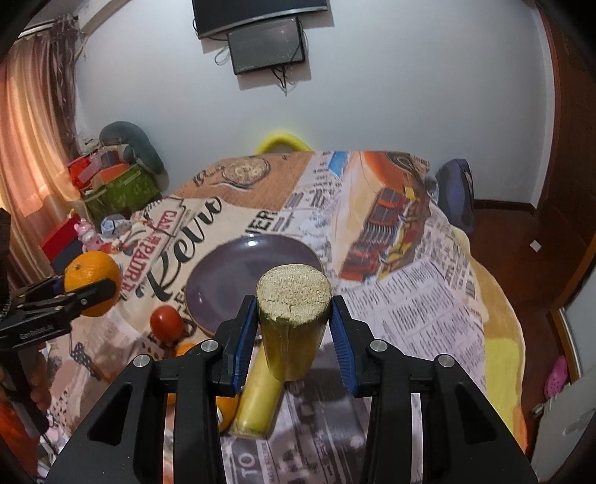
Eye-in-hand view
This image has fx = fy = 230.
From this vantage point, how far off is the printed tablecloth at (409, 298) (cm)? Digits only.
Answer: 25.8
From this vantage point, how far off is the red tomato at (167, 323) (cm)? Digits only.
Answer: 24.7
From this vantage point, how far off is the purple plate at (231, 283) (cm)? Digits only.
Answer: 32.5
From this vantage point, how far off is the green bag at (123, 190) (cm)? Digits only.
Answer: 119.5
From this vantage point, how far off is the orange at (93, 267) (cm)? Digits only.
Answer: 14.9
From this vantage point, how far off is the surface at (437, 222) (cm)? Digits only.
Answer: 38.1
